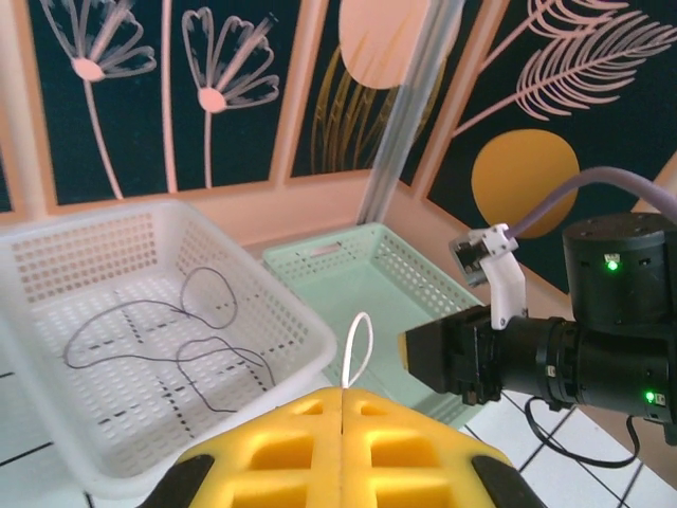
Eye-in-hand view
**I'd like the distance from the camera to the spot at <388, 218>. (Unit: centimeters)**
91.3

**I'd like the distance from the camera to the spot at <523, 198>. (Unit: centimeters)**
68.3

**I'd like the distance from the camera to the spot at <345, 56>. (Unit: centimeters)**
65.0

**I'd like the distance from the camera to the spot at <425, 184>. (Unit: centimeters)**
82.2

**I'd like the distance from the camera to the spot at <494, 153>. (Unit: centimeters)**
70.2

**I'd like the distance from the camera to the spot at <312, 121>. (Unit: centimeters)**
68.5

